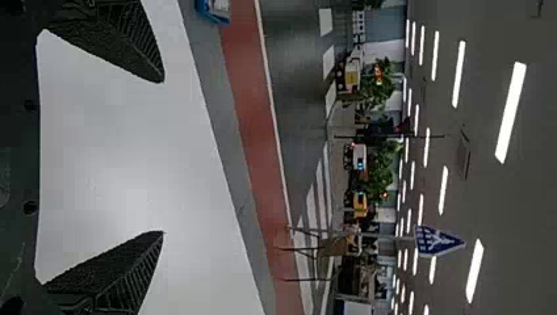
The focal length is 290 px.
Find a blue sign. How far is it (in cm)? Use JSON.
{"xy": [438, 243], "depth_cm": 299.3}
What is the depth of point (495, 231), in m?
3.929
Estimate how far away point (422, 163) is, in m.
7.862
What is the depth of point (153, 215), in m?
0.346
